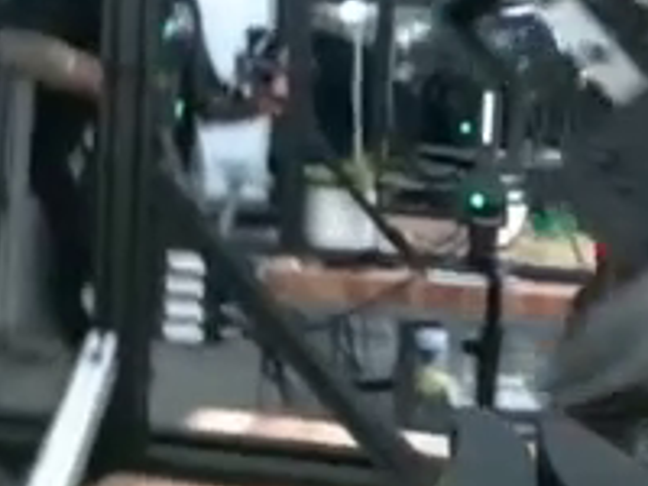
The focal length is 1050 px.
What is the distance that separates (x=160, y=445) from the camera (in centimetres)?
82.8

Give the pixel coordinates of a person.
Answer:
[69,4]

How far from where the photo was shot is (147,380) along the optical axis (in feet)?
2.67

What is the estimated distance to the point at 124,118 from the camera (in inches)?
30.55

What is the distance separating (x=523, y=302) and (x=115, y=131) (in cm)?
104.5

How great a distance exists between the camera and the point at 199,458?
810 millimetres

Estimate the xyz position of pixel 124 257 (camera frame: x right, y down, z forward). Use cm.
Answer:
(-14.1, 1.2, 79.1)

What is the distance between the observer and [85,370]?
0.78 m

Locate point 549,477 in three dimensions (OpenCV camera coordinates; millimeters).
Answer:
(20, 20, 89)

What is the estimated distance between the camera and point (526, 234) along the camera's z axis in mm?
1800

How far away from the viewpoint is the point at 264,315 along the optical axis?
778 mm

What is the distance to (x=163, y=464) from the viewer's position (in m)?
0.81
